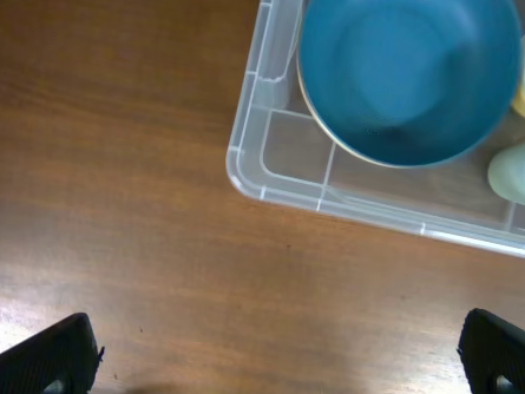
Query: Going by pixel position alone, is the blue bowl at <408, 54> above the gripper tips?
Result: yes
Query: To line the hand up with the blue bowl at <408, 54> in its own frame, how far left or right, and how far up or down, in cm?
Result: 12.7 cm to the right, then 3.1 cm up
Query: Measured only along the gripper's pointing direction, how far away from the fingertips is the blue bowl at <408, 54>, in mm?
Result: 340 mm
